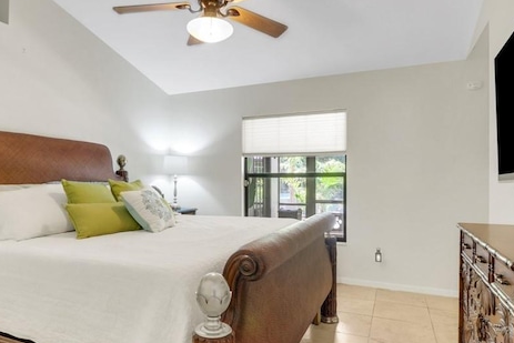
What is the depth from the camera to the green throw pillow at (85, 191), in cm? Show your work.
Opposite edges: (64, 191), (112, 194)
Real span across the line of sight: about 33.9 cm
Apparent span = sqrt((112 - 64)^2 + (194 - 191)^2) = 48 px
Focal length: about 330 px
Distance = focal length * real span / apparent span = 330 * 33.9 / 48 = 233.1 cm
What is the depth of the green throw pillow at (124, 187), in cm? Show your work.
Opposite edges: (109, 186), (143, 186)
Real span across the line of sight: about 26.7 cm
Apparent span = 143 - 109 = 34 px
Distance = focal length * real span / apparent span = 330 * 26.7 / 34 = 259.1 cm
